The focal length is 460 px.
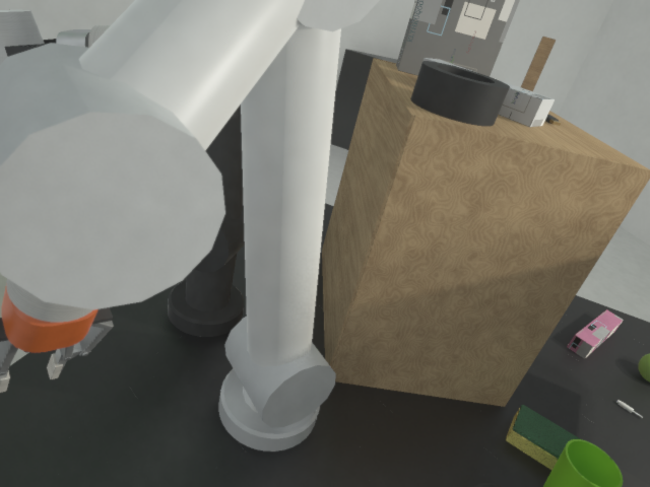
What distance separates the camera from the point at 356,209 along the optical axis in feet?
2.471

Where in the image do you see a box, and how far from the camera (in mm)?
(594, 334), 983 mm

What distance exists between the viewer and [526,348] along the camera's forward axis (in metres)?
0.719

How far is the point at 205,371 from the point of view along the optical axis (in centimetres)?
70.5

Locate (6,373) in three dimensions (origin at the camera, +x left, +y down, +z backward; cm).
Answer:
(27.0, 11.1, -38.6)

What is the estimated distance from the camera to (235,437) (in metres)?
0.614

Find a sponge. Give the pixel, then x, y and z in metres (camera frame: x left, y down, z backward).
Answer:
(538, 436), at (-0.330, 0.298, -0.704)

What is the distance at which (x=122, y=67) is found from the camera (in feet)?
0.779

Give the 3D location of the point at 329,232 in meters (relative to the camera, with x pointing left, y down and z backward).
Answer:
(-0.010, -0.024, -1.021)

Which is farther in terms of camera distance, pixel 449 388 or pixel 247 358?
pixel 449 388

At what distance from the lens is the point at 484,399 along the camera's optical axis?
777 millimetres

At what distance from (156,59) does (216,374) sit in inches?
21.88

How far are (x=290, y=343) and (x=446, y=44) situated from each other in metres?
0.574

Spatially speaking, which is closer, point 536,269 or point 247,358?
point 247,358

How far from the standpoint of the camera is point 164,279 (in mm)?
257

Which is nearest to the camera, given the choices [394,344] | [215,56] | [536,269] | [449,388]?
[215,56]

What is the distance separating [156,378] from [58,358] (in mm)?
275

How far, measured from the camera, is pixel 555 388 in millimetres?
860

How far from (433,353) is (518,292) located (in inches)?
6.35
